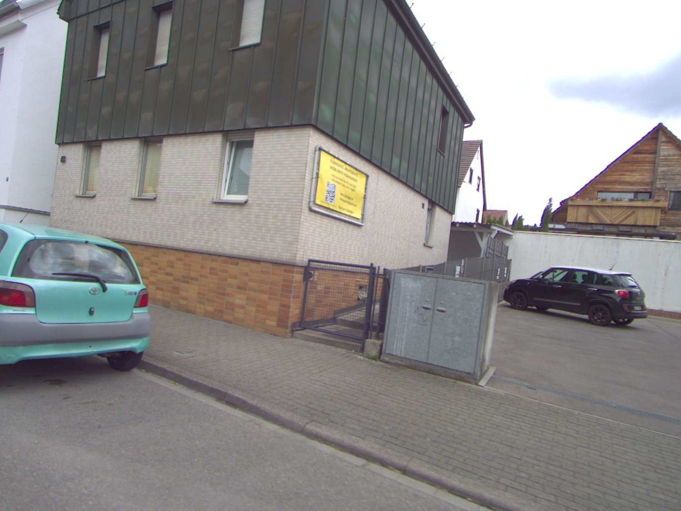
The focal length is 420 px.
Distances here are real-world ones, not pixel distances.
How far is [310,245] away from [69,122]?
798cm

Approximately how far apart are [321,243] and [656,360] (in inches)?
269

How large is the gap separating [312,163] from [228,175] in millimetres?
2054

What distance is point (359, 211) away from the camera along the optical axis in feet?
29.0

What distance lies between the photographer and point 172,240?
861cm

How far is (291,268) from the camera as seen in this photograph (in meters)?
7.02

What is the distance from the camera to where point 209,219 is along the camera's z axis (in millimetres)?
8142

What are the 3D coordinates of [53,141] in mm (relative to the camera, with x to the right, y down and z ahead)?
(-9296, -3540, 13407)

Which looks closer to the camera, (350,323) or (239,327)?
(239,327)

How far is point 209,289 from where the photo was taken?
26.1ft

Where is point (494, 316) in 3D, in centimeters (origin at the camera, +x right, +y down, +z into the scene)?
(216, 82, 595)

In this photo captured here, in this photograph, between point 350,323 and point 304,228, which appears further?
point 350,323

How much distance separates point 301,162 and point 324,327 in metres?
2.92

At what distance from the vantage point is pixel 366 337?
6465 millimetres

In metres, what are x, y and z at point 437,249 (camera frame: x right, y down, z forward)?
(3.14, -0.18, 13.81)

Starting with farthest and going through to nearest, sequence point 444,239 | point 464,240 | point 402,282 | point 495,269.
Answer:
point 464,240 > point 495,269 > point 444,239 > point 402,282

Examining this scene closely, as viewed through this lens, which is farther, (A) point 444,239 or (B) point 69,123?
(A) point 444,239

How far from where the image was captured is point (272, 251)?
24.0 ft

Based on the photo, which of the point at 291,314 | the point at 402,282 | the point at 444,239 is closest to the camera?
the point at 402,282

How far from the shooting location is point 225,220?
25.9ft

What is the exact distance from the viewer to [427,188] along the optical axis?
480 inches

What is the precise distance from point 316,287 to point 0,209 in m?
11.2

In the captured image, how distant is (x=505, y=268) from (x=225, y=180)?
13.6 m
